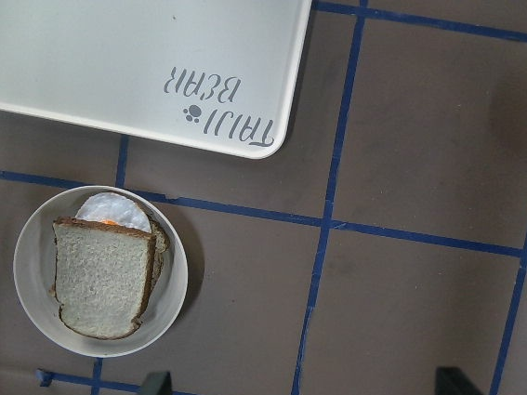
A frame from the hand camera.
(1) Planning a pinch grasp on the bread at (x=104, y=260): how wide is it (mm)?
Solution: 107 mm wide.
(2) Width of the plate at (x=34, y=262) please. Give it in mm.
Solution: Somewhere near 198 mm.
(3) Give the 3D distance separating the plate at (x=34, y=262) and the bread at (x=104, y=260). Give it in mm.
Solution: About 102 mm.
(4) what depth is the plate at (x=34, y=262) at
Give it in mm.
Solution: 502 mm from the camera.
